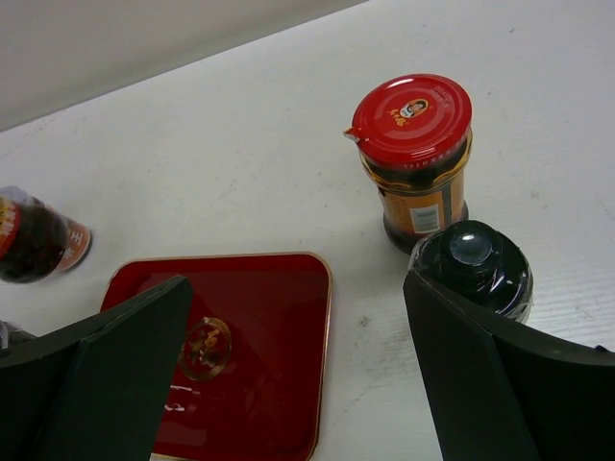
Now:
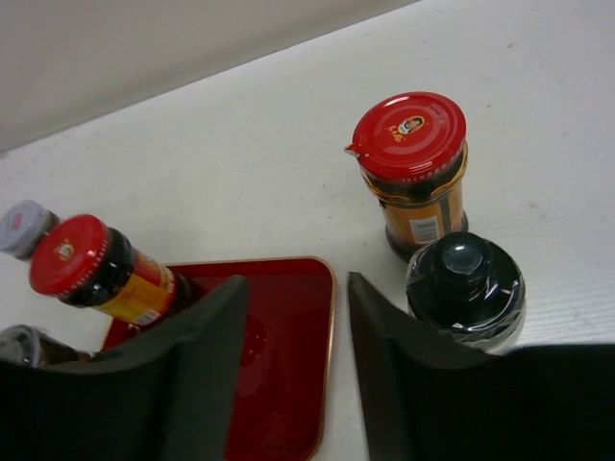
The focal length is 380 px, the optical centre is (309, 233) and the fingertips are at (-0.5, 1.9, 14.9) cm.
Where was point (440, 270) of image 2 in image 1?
[447, 260]
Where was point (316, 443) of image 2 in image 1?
[312, 438]
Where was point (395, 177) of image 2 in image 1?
[396, 163]
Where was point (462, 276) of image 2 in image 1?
[471, 267]
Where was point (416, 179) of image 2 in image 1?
[419, 165]
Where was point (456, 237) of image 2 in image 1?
[464, 226]
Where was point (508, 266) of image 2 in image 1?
[516, 257]
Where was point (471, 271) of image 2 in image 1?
[480, 262]
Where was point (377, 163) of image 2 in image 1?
[377, 148]
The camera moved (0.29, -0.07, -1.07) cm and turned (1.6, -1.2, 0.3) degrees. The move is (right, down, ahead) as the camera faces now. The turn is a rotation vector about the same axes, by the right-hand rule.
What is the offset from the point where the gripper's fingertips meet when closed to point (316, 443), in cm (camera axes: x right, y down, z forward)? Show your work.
Match in image 1: (312, 438)
Lens distortion: small
With the camera's turn undone = (312, 438) rotated by (-1.6, 1.2, -0.3) degrees = (321, 452)
Shift in y = 452 - 443 = 9 px, too small to triangulate
Estimated depth ≈ 27.0 cm
Right of the camera ≈ 0.5 cm
Down from the camera ≈ 15.1 cm
From the fingertips = (right, down, depth) - fingertips = (0.5, 15.1, 27.0) - (-0.5, 1.9, 14.9) = (1.0, 13.2, 12.1) cm
Between the fingers? no
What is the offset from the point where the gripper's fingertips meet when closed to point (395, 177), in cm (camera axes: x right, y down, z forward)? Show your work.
Match in image 1: (396, 163)
Lens distortion: small
With the camera's turn undone = (396, 163) rotated by (-1.6, 1.2, -0.3) degrees = (404, 173)
Shift in x = 404 - 395 = 9 px, too small to triangulate
Estimated depth ≈ 21.2 cm
Right of the camera = (x - centre x) · depth / focal length = (395 - 309) · 21.2 / 380 = 4.8 cm
Down from the camera = (y - centre y) · depth / focal length = (177 - 233) · 21.2 / 380 = -3.1 cm
From the fingertips = (right, down, depth) - fingertips = (4.8, -3.1, 21.2) - (-0.5, 1.9, 14.9) = (5.3, -5.0, 6.3) cm
Between the fingers? no
